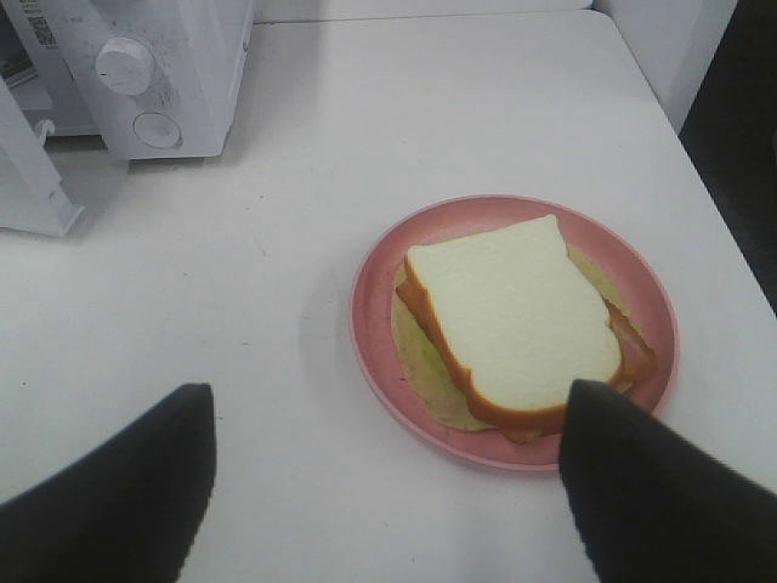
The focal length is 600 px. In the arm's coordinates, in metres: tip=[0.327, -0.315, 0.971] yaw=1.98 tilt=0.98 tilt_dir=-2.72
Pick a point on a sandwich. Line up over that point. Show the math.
Sandwich: pixel (510, 316)
Spot straight below the gripper: below the picture
Error right in the picture ≈ 0.075 m
Error up in the picture ≈ 0.143 m
Picture right, in the arm's axes = (cos(yaw), sin(yaw)) = (cos(1.98), sin(1.98)) = (-0.398, 0.917)
Picture up, in the arm's axes = (-sin(yaw), cos(yaw)) = (-0.917, -0.398)
Move = error right × picture right + error up × picture up = 0.075 × (-0.398, 0.917) + 0.143 × (-0.917, -0.398) = (-0.161, 0.012) m
New position = tip + move = (0.327, -0.315) + (-0.161, 0.012) = (0.166, -0.303) m
Length of the move = √((-0.161)² + 0.012²) = 0.161 m
Already lined up (within 0.02 m)? 0.161 ≥ 0.02, so no
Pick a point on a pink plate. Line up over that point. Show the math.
Pink plate: pixel (378, 329)
Spot straight below the gripper: below the picture
Error right in the picture ≈ -0.004 m
Error up in the picture ≈ 0.159 m
Picture right, in the arm's axes = (cos(yaw), sin(yaw)) = (cos(1.98), sin(1.98)) = (-0.398, 0.917)
Picture up, in the arm's axes = (-sin(yaw), cos(yaw)) = (-0.917, -0.398)
Move = error right × picture right + error up × picture up = -0.004 × (-0.398, 0.917) + 0.159 × (-0.917, -0.398) = (-0.144, -0.067) m
New position = tip + move = (0.327, -0.315) + (-0.144, -0.067) = (0.183, -0.382) m
Length of the move = √((-0.144)² + (-0.067)²) = 0.159 m
Already lined up (within 0.02 m)? 0.159 ≥ 0.02, so no
